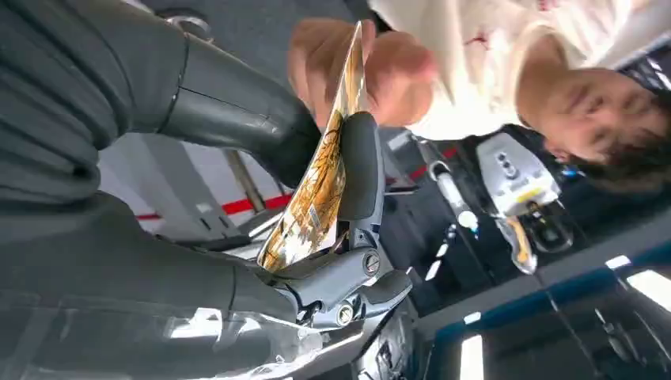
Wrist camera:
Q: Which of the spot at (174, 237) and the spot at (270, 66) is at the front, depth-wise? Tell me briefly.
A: The spot at (174, 237), it seems.
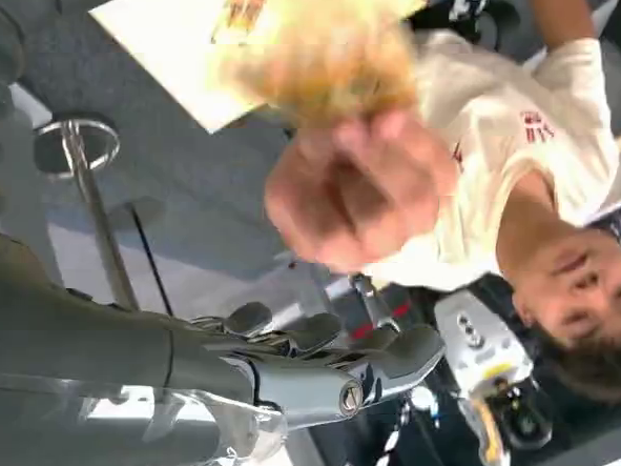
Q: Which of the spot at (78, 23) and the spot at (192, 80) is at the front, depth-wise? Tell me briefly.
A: The spot at (192, 80), it seems.
